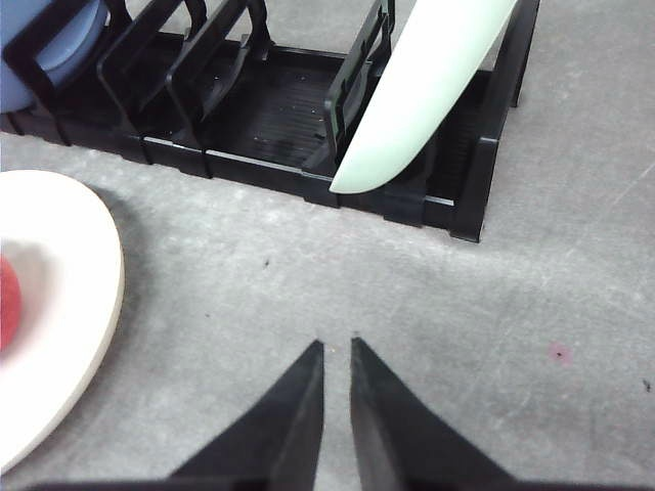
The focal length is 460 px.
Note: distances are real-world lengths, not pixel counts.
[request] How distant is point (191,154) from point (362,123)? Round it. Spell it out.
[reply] Eighteen centimetres
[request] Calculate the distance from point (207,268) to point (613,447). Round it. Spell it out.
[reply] Twenty-two centimetres
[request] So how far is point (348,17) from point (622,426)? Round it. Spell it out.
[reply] Thirty-four centimetres
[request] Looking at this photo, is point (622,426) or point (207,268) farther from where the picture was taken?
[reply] Point (207,268)
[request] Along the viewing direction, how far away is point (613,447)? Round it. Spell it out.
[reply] Twenty centimetres
